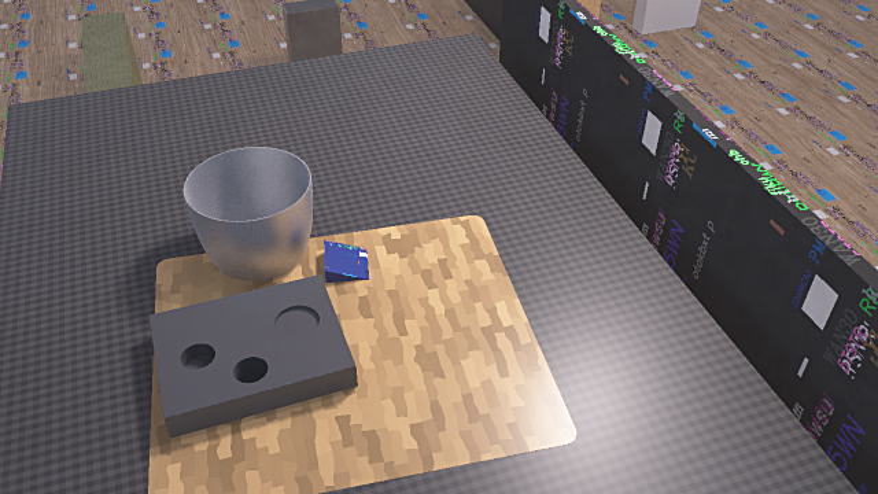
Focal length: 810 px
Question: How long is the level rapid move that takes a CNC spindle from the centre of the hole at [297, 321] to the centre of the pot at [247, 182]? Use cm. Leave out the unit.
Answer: 15

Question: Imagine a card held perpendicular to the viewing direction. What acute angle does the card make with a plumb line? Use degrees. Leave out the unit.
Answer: 41

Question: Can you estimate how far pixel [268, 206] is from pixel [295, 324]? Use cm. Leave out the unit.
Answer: 21

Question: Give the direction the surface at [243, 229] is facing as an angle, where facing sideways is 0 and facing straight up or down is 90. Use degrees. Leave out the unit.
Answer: 1

